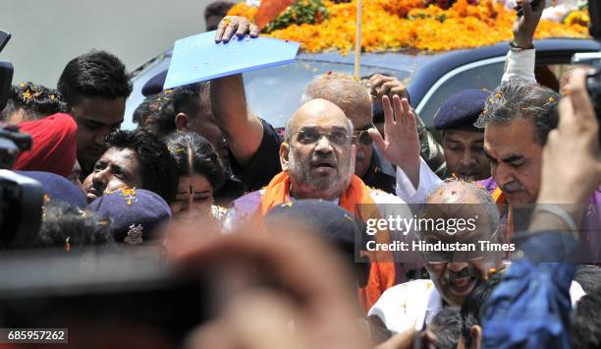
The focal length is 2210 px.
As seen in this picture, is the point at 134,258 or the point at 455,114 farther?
the point at 455,114

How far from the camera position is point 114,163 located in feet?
27.7

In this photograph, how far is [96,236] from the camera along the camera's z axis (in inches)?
207

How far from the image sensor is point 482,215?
714 centimetres

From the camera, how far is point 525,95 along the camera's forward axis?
26.0 feet

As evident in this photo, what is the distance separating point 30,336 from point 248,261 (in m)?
0.66

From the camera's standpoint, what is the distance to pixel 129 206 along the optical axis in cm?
722

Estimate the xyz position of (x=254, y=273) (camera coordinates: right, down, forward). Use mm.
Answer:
(-60, 131, 2912)

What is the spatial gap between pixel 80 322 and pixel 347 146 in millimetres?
5475

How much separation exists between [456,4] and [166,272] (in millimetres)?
10616

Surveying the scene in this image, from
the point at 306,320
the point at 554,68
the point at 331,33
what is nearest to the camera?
the point at 306,320

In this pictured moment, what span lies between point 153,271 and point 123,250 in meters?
2.40

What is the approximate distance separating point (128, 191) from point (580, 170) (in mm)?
3450

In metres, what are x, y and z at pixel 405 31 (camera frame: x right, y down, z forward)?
(0.61, -0.82, 12.77)

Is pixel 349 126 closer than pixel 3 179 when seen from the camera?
No

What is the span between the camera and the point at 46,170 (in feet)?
25.2

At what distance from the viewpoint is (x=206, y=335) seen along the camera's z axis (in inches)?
114

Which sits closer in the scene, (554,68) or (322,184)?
(322,184)

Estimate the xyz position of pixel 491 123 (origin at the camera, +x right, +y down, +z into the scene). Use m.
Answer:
(0.69, -0.18, 7.96)

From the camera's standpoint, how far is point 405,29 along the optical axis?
12.8 m

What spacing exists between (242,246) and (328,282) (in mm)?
168

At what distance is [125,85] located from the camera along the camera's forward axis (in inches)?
379

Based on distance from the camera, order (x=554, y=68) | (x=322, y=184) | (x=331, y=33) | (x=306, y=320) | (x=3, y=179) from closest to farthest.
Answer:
(x=306, y=320) → (x=3, y=179) → (x=322, y=184) → (x=331, y=33) → (x=554, y=68)
